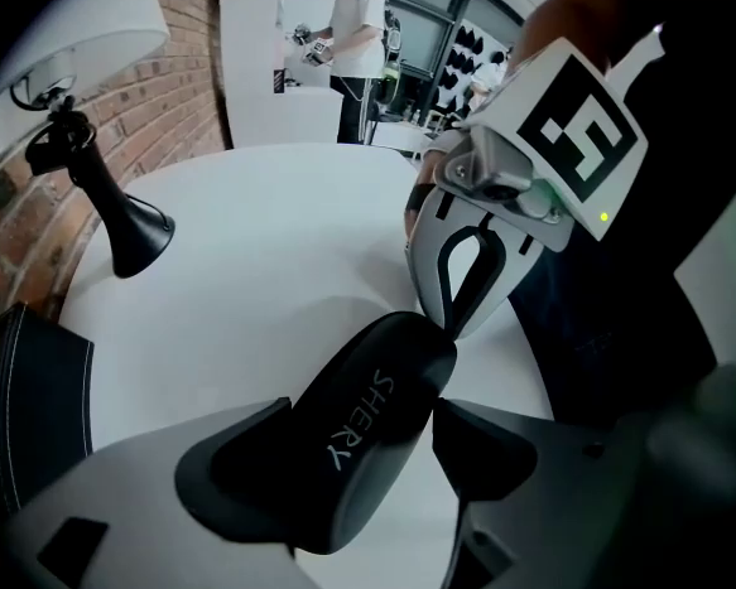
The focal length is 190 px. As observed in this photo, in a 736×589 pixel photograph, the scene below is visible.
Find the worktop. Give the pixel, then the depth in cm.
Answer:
(272, 233), 18.2 cm

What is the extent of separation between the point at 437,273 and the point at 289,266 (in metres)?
0.127

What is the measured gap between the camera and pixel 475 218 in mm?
107

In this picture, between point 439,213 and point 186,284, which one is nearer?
point 439,213

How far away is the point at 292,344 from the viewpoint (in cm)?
13.5

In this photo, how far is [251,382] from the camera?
114 millimetres

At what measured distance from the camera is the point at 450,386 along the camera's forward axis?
0.146m

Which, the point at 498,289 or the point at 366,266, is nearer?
the point at 498,289

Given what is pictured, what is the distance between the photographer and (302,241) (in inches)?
7.30

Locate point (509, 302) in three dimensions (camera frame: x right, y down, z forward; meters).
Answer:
(0.183, 0.008, 0.218)

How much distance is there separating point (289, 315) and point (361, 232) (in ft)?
0.399

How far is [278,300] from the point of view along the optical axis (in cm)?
14.9

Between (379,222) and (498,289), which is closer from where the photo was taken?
(498,289)

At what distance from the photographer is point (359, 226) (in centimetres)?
21.4

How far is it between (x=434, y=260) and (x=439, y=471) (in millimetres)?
162

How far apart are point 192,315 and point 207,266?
2.02 inches

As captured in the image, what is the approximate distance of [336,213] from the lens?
0.217 meters

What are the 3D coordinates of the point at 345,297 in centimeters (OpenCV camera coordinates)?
(-2.0, 0.2, 16.5)

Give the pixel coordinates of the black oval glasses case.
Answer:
[362,442]
